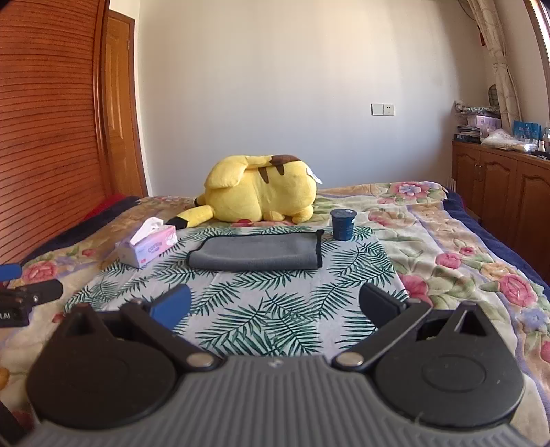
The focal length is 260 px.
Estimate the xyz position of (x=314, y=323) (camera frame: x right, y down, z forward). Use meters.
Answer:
(0.054, 0.143, 0.351)

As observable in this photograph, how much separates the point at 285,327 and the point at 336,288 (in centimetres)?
13.6

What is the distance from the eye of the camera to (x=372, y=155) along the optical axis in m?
1.67

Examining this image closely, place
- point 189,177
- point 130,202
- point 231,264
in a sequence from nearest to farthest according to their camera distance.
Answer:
point 231,264 → point 130,202 → point 189,177

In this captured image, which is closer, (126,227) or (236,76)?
(126,227)

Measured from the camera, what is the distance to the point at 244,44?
1.50 meters

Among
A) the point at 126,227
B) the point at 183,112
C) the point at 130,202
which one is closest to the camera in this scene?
the point at 126,227

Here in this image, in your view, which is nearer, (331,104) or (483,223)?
(483,223)

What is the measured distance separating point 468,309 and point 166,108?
7.080 feet

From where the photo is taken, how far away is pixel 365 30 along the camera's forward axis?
52.48 inches

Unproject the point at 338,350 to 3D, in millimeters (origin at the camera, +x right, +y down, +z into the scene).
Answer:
(79, 162, 295)

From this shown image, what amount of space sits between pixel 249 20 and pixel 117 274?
1877 millimetres

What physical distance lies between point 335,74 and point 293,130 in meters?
0.52

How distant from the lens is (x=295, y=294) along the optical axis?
430 millimetres

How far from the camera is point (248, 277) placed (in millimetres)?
489

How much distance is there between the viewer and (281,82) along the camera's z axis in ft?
5.18

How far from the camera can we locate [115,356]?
50 mm

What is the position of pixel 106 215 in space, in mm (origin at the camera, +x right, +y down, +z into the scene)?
(-686, -41, 853)

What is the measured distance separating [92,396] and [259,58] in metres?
1.94

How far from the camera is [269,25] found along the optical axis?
141.8 centimetres

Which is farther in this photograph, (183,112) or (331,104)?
(183,112)

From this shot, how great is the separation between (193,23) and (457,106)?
2.11 m

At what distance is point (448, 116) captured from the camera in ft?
4.72
